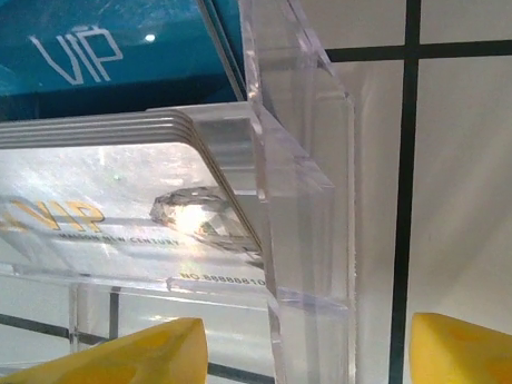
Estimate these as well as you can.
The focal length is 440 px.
**To grab the blue VIP card, do I steer left or right?**
Left

**how far away is the blue VIP card from the camera in this shot
Give it in m.**
0.08 m

**From what the wrist cam shows, up or down to be dead-on the blue VIP card?**
Up

